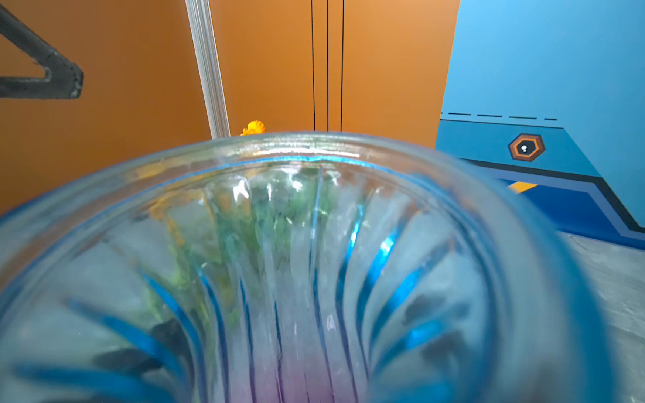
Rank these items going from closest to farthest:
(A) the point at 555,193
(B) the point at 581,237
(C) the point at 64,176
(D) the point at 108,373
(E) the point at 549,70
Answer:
(D) the point at 108,373 < (E) the point at 549,70 < (B) the point at 581,237 < (A) the point at 555,193 < (C) the point at 64,176

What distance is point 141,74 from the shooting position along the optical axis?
55.2cm

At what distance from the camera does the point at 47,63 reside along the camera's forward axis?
0.116m

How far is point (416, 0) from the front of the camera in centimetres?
41.7

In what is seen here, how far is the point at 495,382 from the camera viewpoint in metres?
0.068

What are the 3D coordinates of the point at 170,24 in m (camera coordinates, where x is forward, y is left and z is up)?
(0.580, 0.386, 0.421)

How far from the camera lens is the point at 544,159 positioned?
0.430m

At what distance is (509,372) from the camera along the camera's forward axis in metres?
0.083

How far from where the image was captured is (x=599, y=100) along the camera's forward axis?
1.225ft

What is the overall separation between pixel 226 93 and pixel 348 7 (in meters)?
0.424

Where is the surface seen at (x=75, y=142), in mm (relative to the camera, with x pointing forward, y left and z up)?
(478, 516, 115)

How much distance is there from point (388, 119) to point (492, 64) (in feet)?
0.602

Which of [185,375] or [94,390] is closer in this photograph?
[94,390]

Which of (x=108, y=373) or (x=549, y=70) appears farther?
(x=549, y=70)

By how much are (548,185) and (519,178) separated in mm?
38

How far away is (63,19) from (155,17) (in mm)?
181

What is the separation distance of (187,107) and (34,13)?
31.4cm

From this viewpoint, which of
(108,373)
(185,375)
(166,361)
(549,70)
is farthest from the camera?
(549,70)

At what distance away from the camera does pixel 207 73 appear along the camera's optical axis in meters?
0.683

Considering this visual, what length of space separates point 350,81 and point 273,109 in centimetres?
23.3

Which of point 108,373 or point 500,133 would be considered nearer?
point 108,373

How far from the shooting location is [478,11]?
0.389 meters

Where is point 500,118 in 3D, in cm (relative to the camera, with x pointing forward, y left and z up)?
(43.4, -29.8, 13.3)
